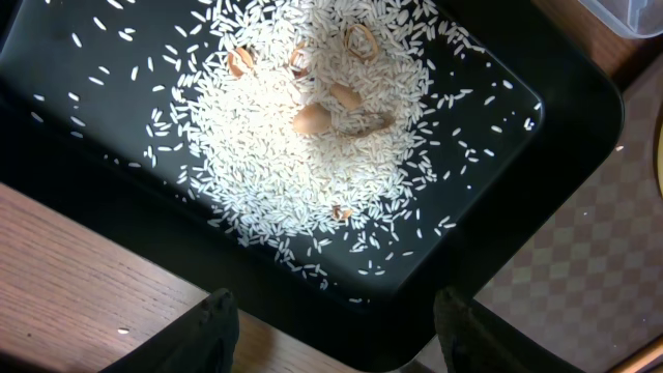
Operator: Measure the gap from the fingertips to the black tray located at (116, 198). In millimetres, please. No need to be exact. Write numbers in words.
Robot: One hundred thirty-six millimetres.
